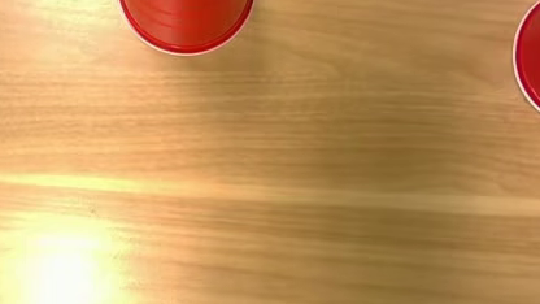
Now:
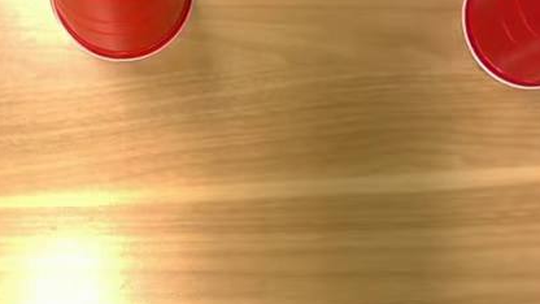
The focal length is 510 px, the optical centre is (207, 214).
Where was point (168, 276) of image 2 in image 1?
[200, 270]
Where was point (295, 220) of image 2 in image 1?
[330, 228]
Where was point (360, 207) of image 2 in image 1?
[395, 222]
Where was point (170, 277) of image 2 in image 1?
[203, 271]
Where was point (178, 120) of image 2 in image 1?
[226, 118]
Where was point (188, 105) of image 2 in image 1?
[238, 105]
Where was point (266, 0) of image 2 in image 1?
[324, 11]
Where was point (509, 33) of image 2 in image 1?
out of view
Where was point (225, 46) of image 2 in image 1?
[279, 51]
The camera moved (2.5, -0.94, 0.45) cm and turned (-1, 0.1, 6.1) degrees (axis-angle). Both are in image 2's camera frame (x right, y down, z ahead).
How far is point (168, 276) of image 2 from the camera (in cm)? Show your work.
Match in image 1: (200, 270)
Lens distortion: small
Without the rotation = (200, 270) rotated by (1, -0.1, -6.1) degrees = (205, 261)
Shift in x = 205 - 168 = 37 px
Pixels from centre = 205 - 207 = -2 px
Depth = (focal length * move right - pixels from centre * move ahead) / shift = (510 * 2.5 - (-2) * 0.45) / 37 = (1275 - (-0.9)) / 37 = 1275.9 / 37 = 34.5 cm
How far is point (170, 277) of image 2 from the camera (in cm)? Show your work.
Match in image 1: (203, 271)
Lens distortion: small
Without the rotation = (203, 271) rotated by (1, -0.1, -6.1) degrees = (208, 262)
Shift in x = 208 - 170 = 38 px
Pixels from centre = 208 - 207 = 1 px
Depth = (focal length * move right - pixels from centre * move ahead) / shift = (510 * 2.5 - 1 * 0.45) / 38 = (1275 - 0.45) / 38 = 1274.55 / 38 = 33.5 cm
